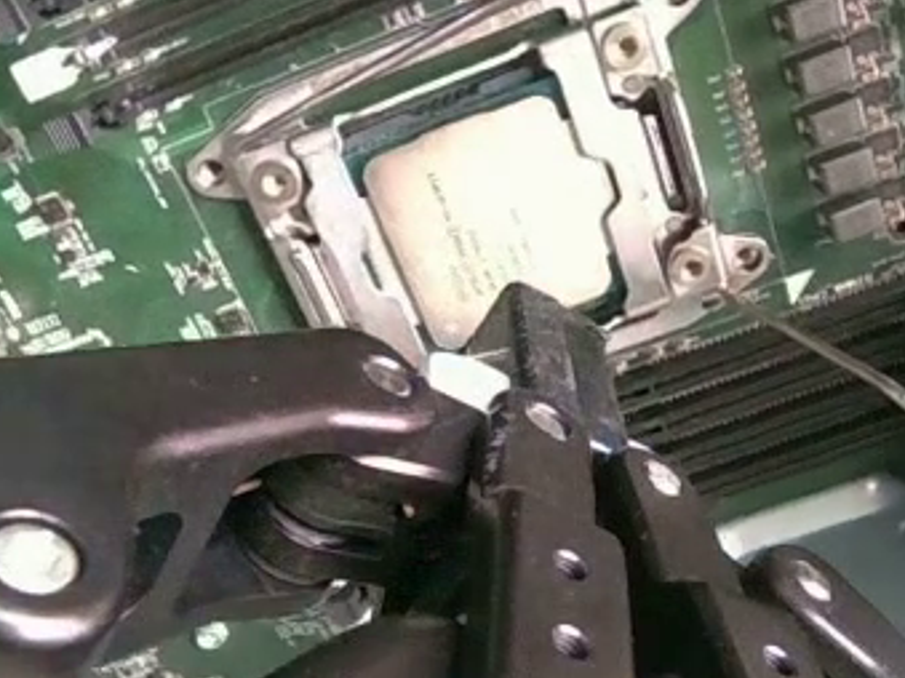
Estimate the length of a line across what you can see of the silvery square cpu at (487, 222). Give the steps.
True size ≈ 4.4 cm
Opposite edges: (394, 254), (610, 182)
Size in the image = √((610 − 394)² + (254 − 182)²) = 228 px
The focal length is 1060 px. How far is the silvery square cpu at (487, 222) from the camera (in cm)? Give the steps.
Depth = focal length × true size / size in the image = 1060 × 4.4 / 228 = 20.5 cm
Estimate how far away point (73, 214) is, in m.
0.21
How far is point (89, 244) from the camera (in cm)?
21.4
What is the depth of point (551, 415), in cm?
12.9
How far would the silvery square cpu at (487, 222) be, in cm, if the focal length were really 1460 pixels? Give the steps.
Depth = focal length × true size / size in the image = 1460 × 4.4 / 228 = 28.2 cm
